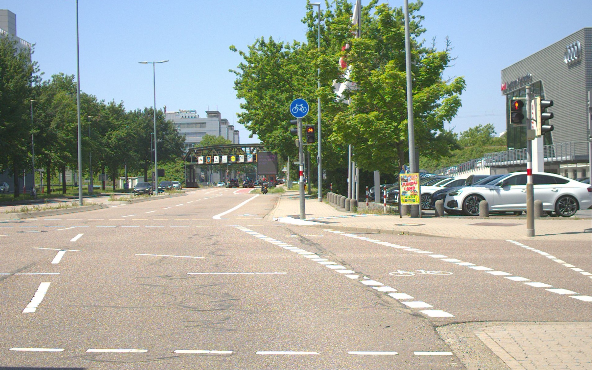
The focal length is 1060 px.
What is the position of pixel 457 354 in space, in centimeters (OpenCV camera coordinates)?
(133, 140, 857)

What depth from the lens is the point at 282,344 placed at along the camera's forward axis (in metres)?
9.10

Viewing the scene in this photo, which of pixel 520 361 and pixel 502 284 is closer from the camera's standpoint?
pixel 520 361

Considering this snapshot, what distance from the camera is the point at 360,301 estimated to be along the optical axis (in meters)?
11.9

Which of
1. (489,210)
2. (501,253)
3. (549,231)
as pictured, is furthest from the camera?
(489,210)

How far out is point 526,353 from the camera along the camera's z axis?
28.1 feet

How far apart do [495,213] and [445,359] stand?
20.8 metres

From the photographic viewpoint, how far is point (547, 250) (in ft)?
61.8

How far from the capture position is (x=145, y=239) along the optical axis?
22840 millimetres

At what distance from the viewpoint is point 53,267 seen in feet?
52.4

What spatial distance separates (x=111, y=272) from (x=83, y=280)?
1145 millimetres

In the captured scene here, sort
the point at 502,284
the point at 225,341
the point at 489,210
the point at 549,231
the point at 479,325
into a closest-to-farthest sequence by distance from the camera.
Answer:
1. the point at 225,341
2. the point at 479,325
3. the point at 502,284
4. the point at 549,231
5. the point at 489,210

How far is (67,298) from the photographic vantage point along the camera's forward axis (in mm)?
12209

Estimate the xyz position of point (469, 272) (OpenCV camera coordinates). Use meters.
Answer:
(2.48, 1.28, 14.93)

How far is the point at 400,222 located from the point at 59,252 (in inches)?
428

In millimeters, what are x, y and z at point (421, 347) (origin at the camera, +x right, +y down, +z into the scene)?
(1073, 1397, 8921)

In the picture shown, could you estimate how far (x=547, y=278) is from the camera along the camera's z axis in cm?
1422

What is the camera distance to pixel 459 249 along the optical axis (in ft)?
63.5

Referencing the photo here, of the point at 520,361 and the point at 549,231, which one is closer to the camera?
the point at 520,361

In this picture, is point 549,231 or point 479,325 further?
point 549,231

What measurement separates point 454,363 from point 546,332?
1711 mm

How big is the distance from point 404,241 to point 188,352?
13172 mm

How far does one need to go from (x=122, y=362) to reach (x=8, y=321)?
8.49 ft
